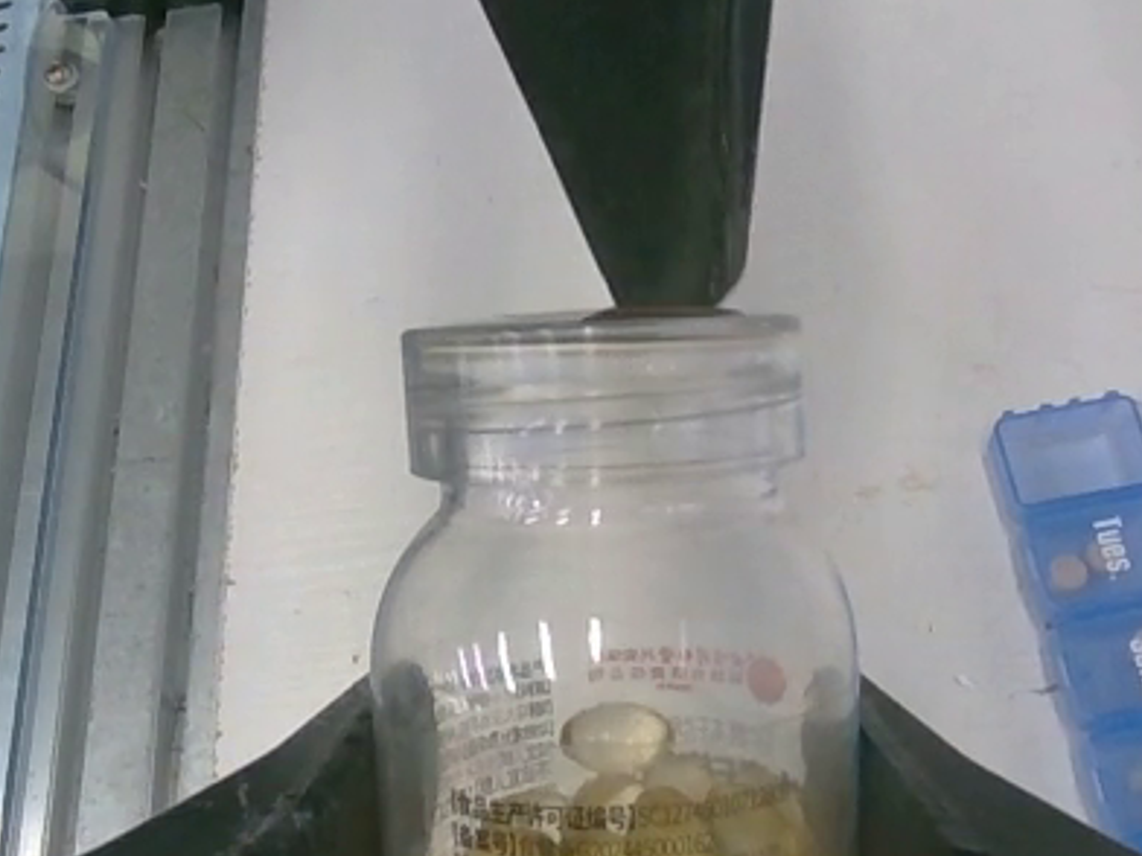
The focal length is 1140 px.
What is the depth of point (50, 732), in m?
0.323
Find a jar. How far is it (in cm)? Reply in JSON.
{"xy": [616, 674], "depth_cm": 9.9}
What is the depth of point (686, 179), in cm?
12.6
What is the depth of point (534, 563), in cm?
10.0
